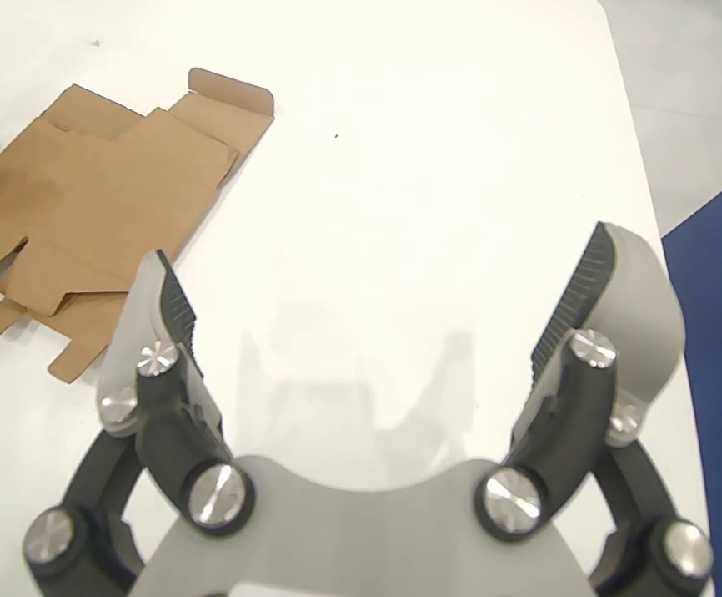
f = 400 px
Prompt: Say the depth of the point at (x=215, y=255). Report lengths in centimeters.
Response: The point at (x=215, y=255) sits about 24.9 centimeters away.

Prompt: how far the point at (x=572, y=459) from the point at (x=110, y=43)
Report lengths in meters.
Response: Looks like 0.451 meters.

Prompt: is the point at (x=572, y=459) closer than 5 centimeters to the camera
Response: nope

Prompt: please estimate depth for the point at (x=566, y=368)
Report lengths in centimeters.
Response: That's 8.0 centimeters.

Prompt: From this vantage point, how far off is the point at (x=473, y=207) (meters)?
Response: Approximately 0.264 meters.

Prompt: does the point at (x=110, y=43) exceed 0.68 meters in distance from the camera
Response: nope

